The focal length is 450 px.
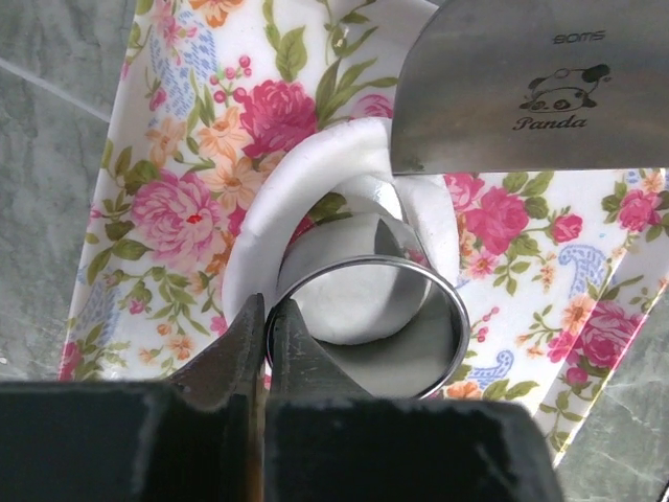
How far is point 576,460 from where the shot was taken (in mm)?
240

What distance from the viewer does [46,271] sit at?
0.149 meters

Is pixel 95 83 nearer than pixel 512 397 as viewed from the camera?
Yes

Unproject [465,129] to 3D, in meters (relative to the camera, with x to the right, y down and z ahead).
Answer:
(0.034, -0.032, 0.123)

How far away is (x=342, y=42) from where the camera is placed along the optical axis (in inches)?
5.73

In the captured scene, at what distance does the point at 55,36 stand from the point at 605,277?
8.83 inches

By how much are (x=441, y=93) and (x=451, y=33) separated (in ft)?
0.046

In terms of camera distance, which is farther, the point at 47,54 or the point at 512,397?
the point at 512,397

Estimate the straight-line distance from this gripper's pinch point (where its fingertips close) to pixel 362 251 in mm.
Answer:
36

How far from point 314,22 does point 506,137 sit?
0.226 ft

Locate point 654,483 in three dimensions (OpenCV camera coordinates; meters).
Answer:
(0.173, 0.126, 0.259)

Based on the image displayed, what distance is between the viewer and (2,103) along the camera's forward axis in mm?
130

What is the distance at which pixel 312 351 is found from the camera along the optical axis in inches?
3.76

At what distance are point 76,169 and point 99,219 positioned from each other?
0.023 meters

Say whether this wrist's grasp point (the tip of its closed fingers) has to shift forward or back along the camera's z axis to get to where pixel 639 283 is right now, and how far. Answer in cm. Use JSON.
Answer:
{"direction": "forward", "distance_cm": 4.6}

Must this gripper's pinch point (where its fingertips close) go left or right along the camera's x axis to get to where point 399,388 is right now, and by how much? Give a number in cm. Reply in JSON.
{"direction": "right", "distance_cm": 4.0}

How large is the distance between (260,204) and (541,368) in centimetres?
15.1

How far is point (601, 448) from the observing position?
0.241 metres

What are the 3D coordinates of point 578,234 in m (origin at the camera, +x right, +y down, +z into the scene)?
(0.098, -0.006, 0.190)

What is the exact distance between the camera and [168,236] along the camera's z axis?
0.501 ft

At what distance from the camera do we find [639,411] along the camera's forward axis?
9.34 inches

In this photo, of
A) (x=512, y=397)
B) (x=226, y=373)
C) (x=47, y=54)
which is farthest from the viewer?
(x=512, y=397)

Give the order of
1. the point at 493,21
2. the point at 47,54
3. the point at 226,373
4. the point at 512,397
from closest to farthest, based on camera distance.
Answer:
the point at 226,373
the point at 493,21
the point at 47,54
the point at 512,397

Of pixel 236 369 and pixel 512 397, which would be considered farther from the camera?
pixel 512 397

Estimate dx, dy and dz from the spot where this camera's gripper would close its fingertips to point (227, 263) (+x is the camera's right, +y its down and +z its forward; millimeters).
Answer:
(-19, -14, 12)

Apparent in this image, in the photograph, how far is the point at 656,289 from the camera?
0.190 m

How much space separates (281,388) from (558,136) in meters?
0.097
